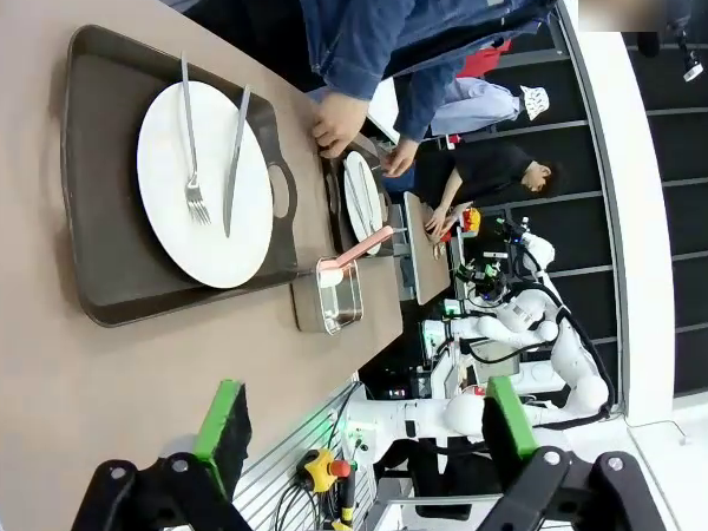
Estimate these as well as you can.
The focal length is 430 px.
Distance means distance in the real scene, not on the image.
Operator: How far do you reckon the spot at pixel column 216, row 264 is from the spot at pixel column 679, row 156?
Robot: It's about 4.98 meters.
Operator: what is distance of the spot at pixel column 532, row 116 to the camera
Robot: Roughly 2.57 meters.
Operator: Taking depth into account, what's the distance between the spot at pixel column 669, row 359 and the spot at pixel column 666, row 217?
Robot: The distance is about 1.59 meters.
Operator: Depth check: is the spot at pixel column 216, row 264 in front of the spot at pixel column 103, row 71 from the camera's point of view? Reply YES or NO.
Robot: NO
